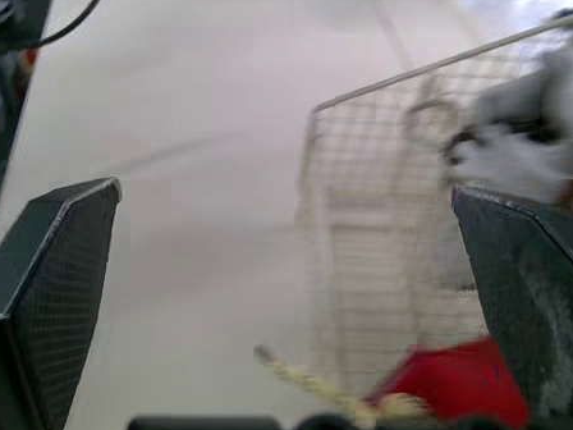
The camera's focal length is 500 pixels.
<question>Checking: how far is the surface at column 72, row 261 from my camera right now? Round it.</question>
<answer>7 cm</answer>
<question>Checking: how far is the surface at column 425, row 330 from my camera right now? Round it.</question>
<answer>32 cm</answer>
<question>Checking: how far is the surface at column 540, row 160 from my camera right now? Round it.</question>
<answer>21 cm</answer>
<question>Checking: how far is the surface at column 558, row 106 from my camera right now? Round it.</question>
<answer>20 cm</answer>
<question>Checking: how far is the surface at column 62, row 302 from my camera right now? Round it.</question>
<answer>7 cm</answer>
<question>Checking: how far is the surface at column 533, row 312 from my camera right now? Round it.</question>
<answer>8 cm</answer>
